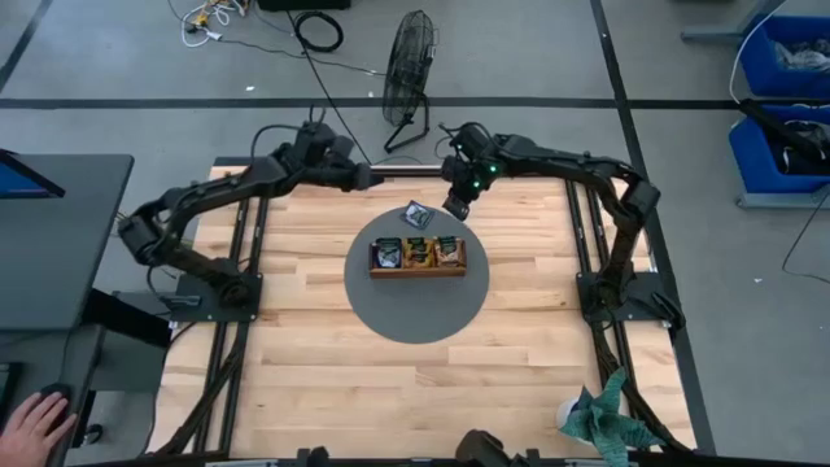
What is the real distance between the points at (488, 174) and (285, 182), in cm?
42.1
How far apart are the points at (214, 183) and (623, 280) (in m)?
0.84
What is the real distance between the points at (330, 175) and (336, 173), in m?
0.01
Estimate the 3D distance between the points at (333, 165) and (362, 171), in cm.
7.9
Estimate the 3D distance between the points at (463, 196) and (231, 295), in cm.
57.0
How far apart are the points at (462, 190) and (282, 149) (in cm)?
40.2
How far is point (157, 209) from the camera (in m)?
0.71
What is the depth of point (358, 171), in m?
0.84
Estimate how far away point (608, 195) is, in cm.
71.1
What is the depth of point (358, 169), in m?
0.84
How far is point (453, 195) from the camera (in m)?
0.93
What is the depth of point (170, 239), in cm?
67.9
